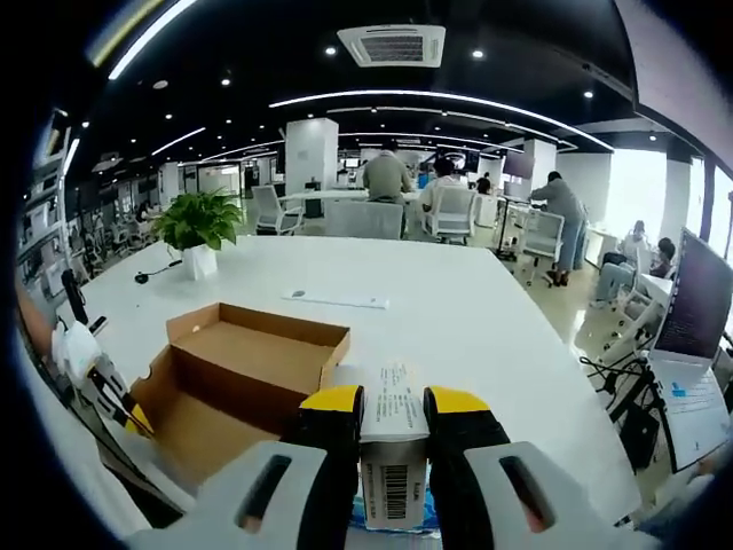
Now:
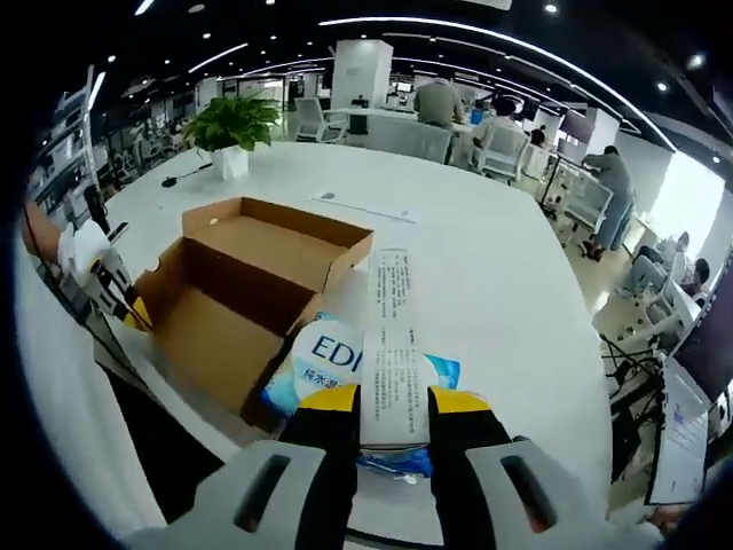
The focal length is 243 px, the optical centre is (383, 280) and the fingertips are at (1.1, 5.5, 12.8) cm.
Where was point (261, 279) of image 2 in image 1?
[257, 387]
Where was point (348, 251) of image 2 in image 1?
[333, 353]
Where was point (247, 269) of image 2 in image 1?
[242, 379]
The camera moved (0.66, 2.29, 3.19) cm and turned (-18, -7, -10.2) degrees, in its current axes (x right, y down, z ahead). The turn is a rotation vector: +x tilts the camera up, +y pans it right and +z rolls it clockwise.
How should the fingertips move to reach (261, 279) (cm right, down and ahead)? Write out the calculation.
Same point in image 1: (257, 387)
Lens distortion: too large to triangulate
Depth ≈ 27.8 cm
Right of the camera ≈ -15.3 cm
Down from the camera ≈ -0.3 cm
From the fingertips = (right, down, depth) - fingertips = (-15.3, -0.3, 27.8) - (1.1, 5.5, 12.8) = (-16.4, -5.8, 15.0) cm
Between the fingers? no
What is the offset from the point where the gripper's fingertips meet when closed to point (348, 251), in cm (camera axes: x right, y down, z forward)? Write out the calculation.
Same point in image 1: (333, 353)
Lens distortion: too large to triangulate
Depth ≈ 29.1 cm
Right of the camera = (x - centre x) × depth / focal length = (348 - 383) × 29.1 / 243 = -4.2 cm
Down from the camera = (y - centre y) × depth / focal length = (251 - 280) × 29.1 / 243 = -3.5 cm
From the fingertips = (right, down, depth) - fingertips = (-4.2, -3.5, 29.1) - (1.1, 5.5, 12.8) = (-5.3, -9.0, 16.3) cm
Between the fingers? no
